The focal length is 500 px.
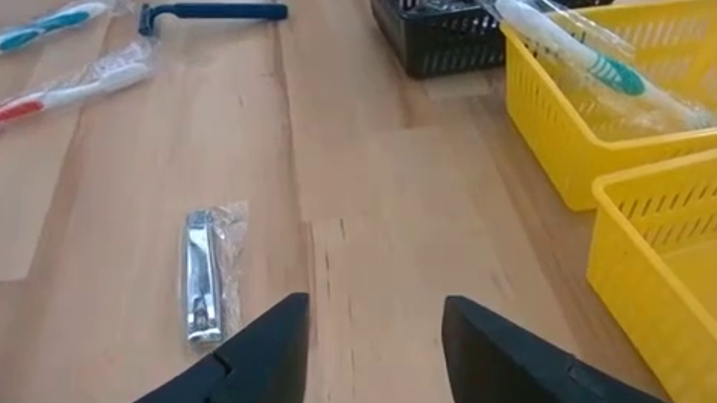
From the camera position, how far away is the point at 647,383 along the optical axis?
0.200 m

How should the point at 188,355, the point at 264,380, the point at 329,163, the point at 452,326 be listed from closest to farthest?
the point at 264,380
the point at 452,326
the point at 188,355
the point at 329,163

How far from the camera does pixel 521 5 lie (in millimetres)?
275

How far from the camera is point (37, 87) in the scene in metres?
0.342

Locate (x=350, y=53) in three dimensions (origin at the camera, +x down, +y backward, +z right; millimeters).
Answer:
(-107, -366, -6)

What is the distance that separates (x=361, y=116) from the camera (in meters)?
0.318

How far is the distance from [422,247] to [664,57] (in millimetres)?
204

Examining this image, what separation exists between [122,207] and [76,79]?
0.418 ft

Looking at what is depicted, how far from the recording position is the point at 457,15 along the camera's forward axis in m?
0.311

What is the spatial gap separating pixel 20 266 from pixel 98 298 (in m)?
0.050

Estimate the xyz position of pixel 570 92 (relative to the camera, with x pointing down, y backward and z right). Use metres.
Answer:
(-0.064, -0.296, 0.123)

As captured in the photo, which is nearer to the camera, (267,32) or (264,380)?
(264,380)

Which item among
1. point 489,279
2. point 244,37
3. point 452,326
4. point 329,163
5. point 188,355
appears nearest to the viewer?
point 452,326

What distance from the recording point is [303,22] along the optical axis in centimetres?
39.9

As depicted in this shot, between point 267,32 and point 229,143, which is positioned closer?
point 229,143

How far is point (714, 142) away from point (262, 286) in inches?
8.22

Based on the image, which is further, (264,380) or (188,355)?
(188,355)

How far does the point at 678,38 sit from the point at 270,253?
0.275 m

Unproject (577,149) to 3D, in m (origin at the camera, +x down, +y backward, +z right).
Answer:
(-0.023, -0.228, 0.099)

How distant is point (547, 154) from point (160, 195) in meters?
0.211

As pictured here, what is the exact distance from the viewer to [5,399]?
19.4 centimetres

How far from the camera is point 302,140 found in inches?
11.90

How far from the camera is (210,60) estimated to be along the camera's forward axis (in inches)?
14.27
